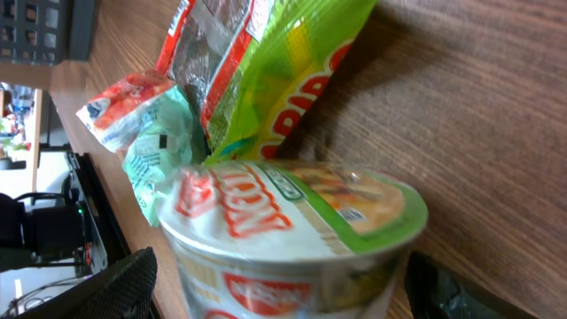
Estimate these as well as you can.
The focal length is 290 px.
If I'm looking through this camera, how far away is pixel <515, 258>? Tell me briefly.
About 101mm.
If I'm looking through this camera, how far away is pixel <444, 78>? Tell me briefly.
About 116mm.
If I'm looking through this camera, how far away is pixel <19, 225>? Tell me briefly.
About 337mm.
